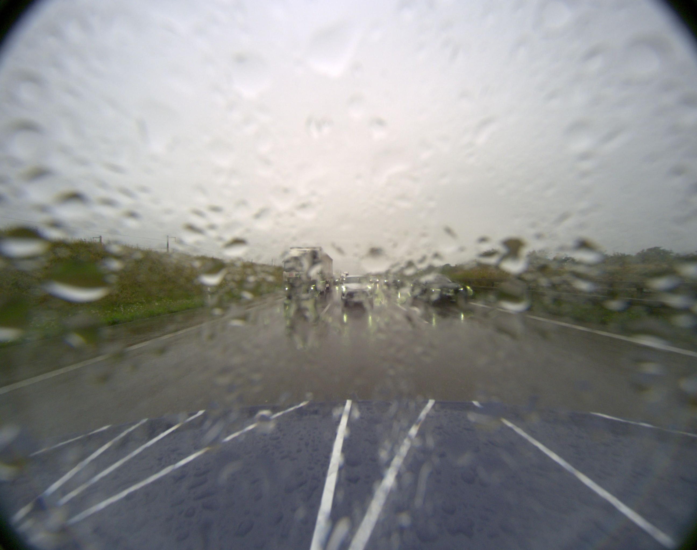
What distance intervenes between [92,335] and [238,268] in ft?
86.2

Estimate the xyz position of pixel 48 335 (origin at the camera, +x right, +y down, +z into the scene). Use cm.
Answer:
(-911, 176, 740)

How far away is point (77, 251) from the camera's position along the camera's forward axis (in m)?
14.9

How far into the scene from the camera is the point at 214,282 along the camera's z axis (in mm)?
20984

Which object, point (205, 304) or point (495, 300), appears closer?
point (495, 300)

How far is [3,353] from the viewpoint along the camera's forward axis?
626 cm

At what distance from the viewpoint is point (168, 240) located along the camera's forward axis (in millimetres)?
45437

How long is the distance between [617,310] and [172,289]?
2228 cm

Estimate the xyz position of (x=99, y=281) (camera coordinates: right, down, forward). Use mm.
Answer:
(-13189, 199, 12908)

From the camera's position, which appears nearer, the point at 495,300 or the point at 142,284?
the point at 495,300

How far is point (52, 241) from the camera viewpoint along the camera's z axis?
14.3 metres

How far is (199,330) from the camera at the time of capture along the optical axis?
8.11 metres

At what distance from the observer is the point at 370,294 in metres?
14.5

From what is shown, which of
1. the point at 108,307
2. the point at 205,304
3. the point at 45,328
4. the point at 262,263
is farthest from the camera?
the point at 262,263

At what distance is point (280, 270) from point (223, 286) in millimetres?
30584

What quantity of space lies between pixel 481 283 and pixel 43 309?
20.5 m

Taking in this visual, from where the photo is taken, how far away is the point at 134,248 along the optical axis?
19.7 meters

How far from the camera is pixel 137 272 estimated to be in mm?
16367

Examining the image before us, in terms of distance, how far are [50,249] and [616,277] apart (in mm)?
25602

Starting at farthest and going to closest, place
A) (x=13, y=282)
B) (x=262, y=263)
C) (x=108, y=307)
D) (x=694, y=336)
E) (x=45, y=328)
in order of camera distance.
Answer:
(x=262, y=263) > (x=108, y=307) > (x=13, y=282) > (x=45, y=328) > (x=694, y=336)

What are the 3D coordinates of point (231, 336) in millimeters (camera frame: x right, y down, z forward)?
(-3532, 1737, 7284)

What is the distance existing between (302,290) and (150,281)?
1026cm

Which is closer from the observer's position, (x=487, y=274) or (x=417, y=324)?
(x=417, y=324)
